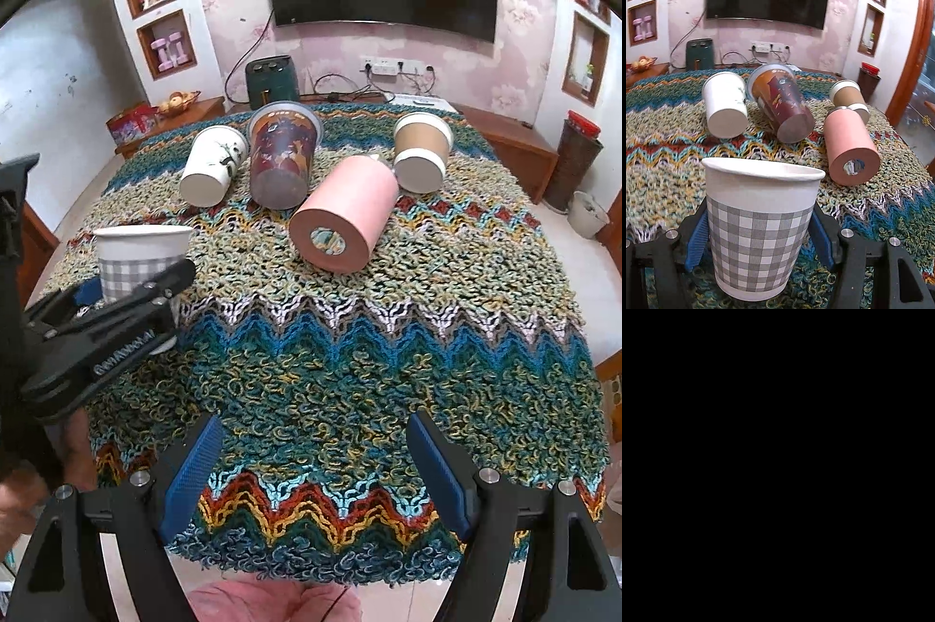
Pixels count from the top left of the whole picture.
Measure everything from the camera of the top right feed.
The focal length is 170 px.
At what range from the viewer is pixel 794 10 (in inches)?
44.36

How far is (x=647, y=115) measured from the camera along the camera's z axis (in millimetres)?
244

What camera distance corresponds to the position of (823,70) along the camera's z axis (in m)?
1.700

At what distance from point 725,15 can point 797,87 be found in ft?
4.494

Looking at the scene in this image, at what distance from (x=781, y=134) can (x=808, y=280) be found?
171 millimetres

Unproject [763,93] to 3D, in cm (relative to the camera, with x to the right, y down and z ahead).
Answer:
(-2.3, -8.8, 23.7)

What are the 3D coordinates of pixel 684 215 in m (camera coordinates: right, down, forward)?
(-0.093, 0.061, 0.144)

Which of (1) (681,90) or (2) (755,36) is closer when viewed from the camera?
(1) (681,90)

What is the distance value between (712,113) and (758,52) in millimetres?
1500

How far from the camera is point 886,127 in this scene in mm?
354

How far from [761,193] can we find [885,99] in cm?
213.4

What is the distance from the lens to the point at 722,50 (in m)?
1.286

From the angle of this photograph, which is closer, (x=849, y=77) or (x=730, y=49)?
(x=730, y=49)

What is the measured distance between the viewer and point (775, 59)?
1481mm

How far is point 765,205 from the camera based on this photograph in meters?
0.068

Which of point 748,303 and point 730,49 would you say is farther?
point 730,49

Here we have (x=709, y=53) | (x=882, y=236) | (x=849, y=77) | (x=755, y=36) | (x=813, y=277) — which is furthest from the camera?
(x=849, y=77)

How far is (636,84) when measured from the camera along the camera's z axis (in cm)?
33.2

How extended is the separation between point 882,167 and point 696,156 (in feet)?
0.925

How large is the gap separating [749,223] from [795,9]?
168.6 cm

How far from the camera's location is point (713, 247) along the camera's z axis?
80 mm

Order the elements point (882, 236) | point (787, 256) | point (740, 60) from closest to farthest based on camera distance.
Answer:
point (787, 256)
point (882, 236)
point (740, 60)

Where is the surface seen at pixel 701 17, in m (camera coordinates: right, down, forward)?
(-0.615, -1.163, 0.994)
